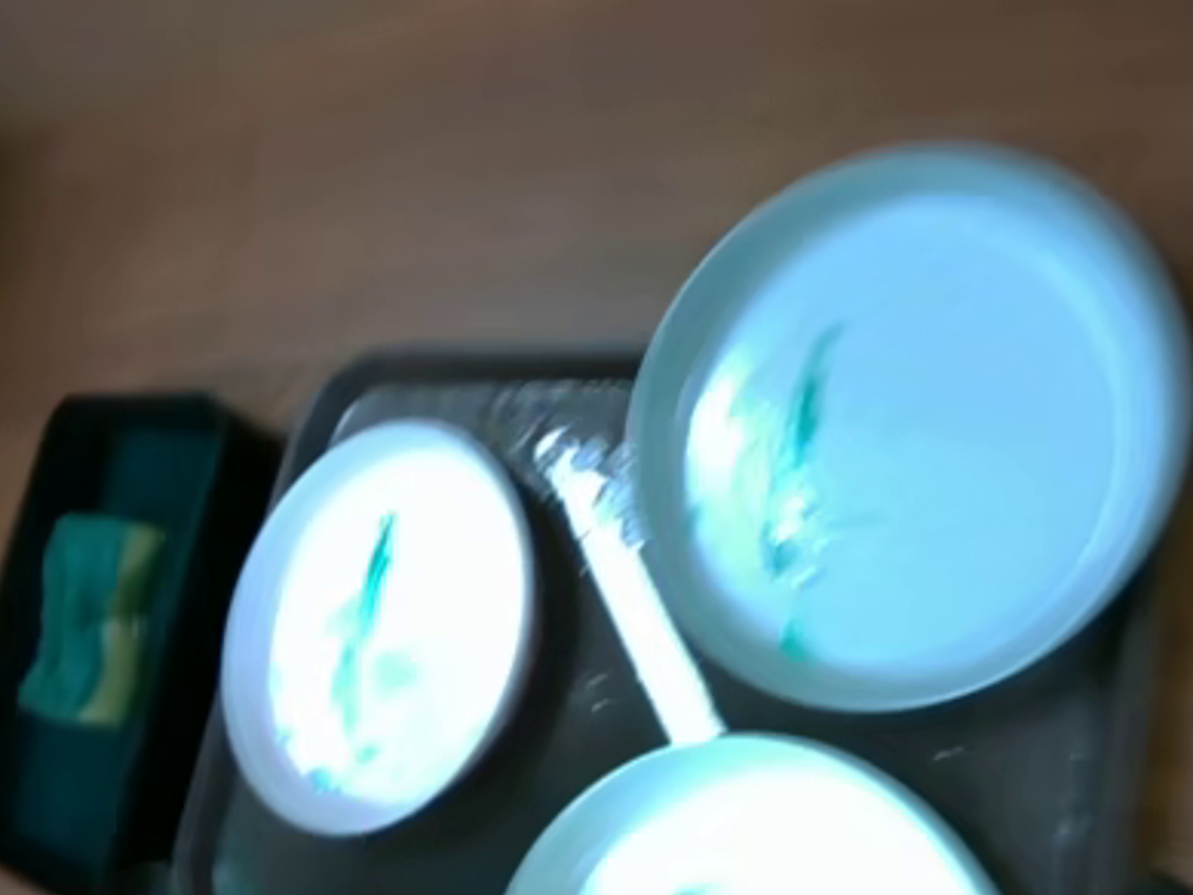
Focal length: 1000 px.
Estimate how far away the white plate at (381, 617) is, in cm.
43.9
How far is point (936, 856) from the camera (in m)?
0.293
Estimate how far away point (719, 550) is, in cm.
36.7
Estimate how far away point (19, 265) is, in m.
0.763
